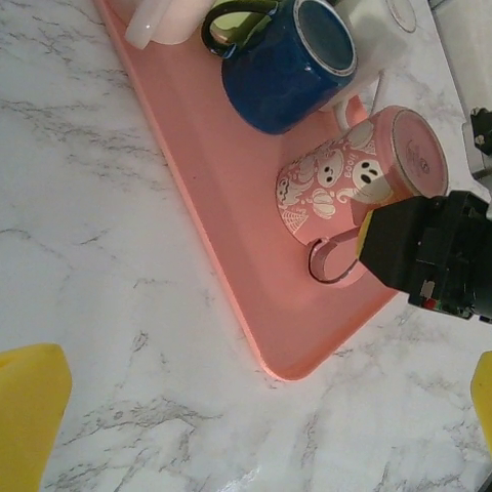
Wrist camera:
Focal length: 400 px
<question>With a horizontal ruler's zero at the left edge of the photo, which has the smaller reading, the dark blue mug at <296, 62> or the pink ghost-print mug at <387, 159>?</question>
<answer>the dark blue mug</answer>
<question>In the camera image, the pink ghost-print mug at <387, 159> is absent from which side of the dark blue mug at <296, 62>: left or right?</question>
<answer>left</answer>
